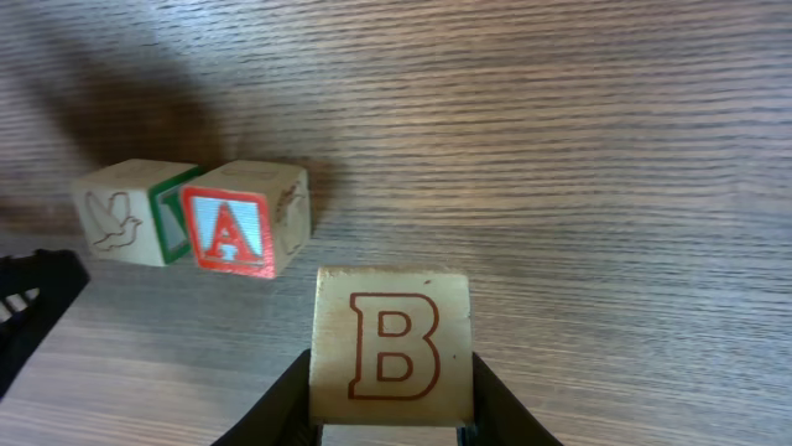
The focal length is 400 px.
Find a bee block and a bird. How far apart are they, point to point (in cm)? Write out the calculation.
Bee block: pixel (125, 197), depth ≈ 12.9 cm
Bird: pixel (116, 223), depth ≈ 13.4 cm
Offset across the image ≈ 1.1 cm
Depth offset = 13.4 - 12.9 = 0.5 cm
Distance = √(offset across the image² + depth offset²) = √(1.1² + 0.5²) = 1.2 cm
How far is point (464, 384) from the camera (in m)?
0.078
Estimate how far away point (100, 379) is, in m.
0.226
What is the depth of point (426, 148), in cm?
13.3
